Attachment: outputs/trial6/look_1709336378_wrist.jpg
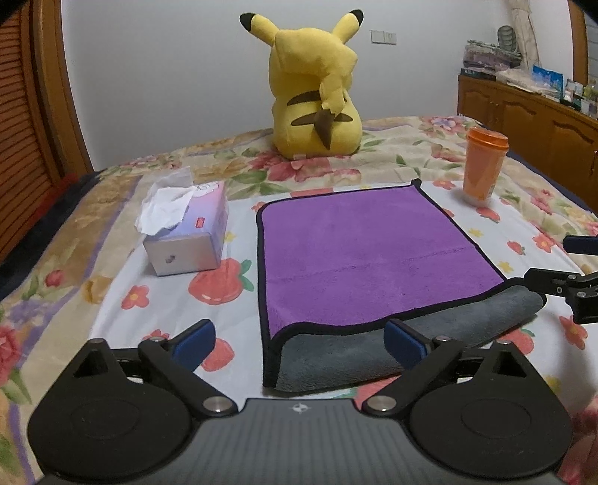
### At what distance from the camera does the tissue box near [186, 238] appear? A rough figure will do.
30cm

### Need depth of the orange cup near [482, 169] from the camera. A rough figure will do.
38cm

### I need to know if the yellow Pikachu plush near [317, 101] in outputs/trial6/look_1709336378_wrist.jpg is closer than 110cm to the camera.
yes

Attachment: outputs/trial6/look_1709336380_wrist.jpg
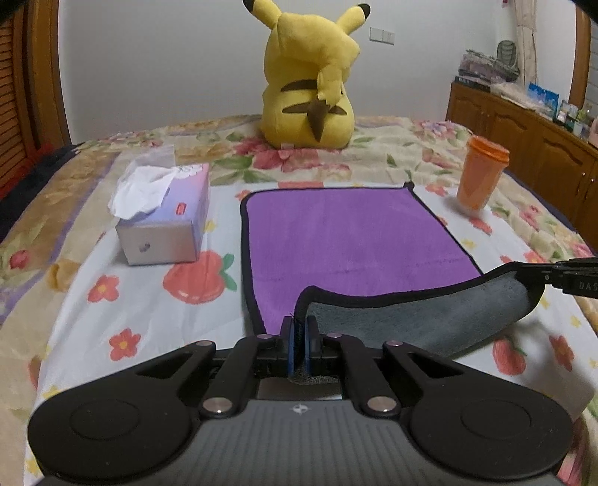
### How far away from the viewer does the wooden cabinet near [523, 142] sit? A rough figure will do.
103cm

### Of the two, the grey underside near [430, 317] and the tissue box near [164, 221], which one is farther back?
the tissue box

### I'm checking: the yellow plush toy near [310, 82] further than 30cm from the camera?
yes

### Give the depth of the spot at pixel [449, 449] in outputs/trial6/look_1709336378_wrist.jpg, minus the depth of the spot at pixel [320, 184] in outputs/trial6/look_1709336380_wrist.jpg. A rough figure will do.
-41cm

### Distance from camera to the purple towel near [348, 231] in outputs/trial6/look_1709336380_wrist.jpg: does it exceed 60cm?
no

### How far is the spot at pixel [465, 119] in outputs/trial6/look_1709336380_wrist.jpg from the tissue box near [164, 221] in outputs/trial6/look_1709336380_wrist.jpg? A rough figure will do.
192cm

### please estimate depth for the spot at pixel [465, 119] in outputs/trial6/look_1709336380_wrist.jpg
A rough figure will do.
144cm

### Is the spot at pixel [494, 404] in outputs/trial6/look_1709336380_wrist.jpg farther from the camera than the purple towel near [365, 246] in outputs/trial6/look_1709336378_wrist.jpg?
no

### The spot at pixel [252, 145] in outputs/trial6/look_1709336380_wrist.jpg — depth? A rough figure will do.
65cm

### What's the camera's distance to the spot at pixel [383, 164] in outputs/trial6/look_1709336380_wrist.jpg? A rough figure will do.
60cm

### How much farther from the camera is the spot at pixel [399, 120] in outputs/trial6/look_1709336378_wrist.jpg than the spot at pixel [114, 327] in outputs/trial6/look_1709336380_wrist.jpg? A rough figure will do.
68cm

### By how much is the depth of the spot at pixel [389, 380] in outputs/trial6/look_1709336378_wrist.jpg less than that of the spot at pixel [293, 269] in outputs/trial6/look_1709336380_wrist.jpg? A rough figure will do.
8cm

